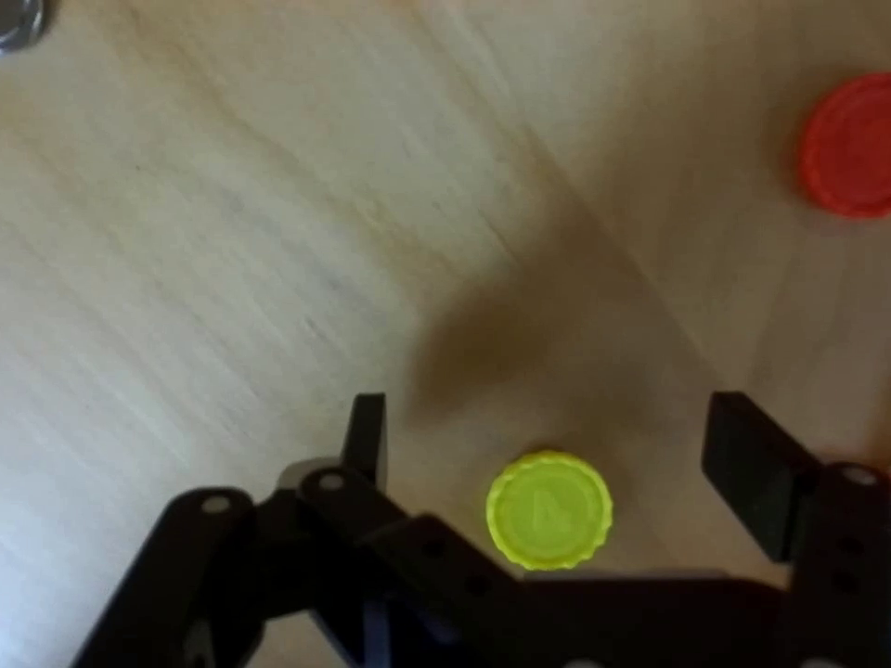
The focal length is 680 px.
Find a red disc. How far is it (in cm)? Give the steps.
Position in the image: (874, 146)
Edge pixels: (871, 72), (871, 217)
Apparent size = 217 - 72 = 145 px
Physical size: about 3.2 cm
Depth = focal length * physical size / apparent size = 680 * 3.2 / 145 = 15.0 cm
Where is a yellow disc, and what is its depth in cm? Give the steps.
Position in the image: (549, 511)
Edge pixels: (484, 510), (613, 510)
Apparent size = 613 - 484 = 129 px
Physical size: about 3.3 cm
Depth = focal length * physical size / apparent size = 680 * 3.3 / 129 = 17.4 cm
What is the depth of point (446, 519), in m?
0.18
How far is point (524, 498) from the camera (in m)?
0.17
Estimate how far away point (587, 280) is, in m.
0.17
